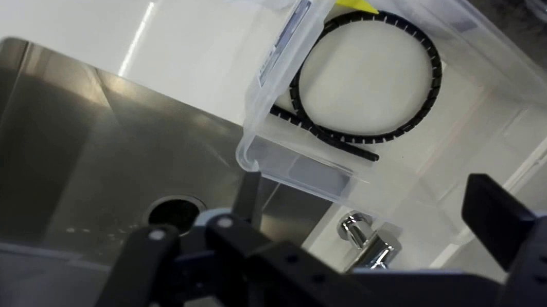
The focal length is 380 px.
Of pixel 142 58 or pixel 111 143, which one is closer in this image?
pixel 142 58

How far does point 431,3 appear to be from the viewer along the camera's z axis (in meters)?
0.387

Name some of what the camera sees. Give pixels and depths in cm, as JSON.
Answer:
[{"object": "black ribbed coil", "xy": [437, 67], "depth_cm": 43.0}]

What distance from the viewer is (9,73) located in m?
0.332

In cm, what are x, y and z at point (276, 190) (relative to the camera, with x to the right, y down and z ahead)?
(0.4, 4.9, 49.2)

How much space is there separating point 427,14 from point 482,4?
70 mm

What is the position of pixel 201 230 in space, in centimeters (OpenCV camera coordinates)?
(-2.2, 2.4, 12.0)

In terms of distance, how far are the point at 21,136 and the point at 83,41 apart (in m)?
0.113

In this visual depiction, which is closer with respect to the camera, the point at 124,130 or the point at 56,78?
the point at 56,78

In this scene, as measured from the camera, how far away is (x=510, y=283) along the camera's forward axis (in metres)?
0.080

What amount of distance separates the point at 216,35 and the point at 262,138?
0.424 ft

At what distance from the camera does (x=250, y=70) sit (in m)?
0.384

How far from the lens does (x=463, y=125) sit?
1.619ft

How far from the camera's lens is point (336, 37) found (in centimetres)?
38.9

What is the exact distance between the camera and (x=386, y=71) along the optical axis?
0.424m

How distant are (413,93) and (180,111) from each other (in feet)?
0.888

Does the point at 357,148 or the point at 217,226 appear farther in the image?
the point at 357,148

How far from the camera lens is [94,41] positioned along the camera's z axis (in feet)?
1.096
